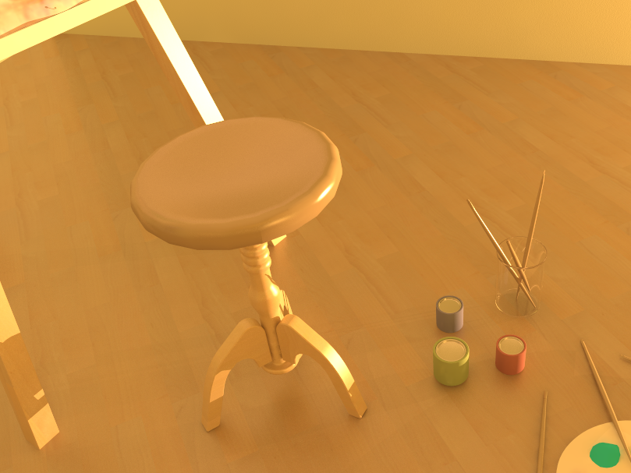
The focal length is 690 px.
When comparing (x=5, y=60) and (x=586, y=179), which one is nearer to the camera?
(x=586, y=179)

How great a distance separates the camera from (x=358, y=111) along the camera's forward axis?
2.39 m

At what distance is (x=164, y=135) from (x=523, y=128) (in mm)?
1203

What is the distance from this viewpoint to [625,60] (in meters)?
2.41

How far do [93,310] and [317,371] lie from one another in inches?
24.4

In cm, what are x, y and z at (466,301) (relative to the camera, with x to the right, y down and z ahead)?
(35, 15, 159)

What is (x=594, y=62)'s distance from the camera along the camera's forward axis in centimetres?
246

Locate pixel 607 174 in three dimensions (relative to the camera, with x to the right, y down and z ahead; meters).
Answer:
(0.82, -0.18, 1.92)

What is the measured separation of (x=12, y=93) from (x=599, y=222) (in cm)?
232

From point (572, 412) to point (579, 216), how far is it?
25.4 inches

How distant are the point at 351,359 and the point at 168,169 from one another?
1.96ft

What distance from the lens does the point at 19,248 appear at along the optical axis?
1.99 m

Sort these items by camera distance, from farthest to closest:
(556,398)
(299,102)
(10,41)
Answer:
1. (299,102)
2. (556,398)
3. (10,41)

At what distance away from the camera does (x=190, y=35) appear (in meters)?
3.08

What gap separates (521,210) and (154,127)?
1328 mm

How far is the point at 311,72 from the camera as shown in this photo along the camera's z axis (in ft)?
8.80

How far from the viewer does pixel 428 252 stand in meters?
1.75

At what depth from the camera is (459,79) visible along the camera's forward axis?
249cm

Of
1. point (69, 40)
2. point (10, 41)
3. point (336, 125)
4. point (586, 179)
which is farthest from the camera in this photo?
point (69, 40)

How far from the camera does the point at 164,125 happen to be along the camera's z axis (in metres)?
2.48

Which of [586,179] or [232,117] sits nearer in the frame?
[586,179]

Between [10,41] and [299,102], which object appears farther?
[299,102]

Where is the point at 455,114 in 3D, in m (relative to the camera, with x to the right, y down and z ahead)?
(0.46, -0.41, 2.29)
